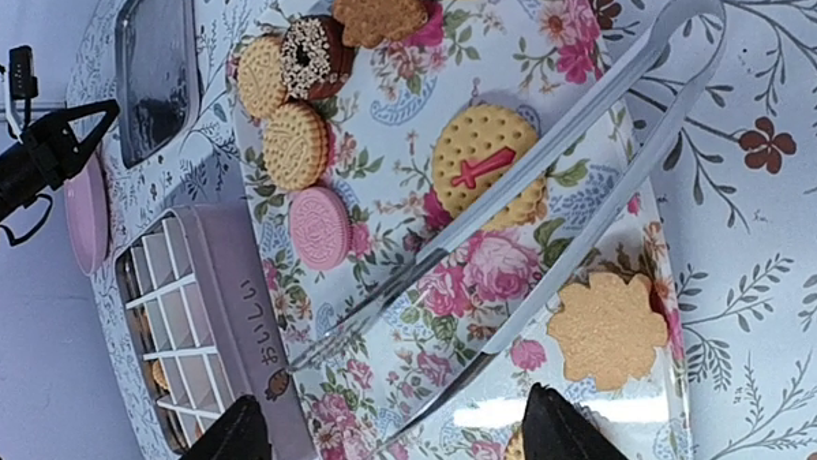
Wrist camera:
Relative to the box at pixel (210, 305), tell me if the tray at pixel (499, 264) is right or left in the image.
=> right
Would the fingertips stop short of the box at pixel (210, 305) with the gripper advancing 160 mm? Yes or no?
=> no
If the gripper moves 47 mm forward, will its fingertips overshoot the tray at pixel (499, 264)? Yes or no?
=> no
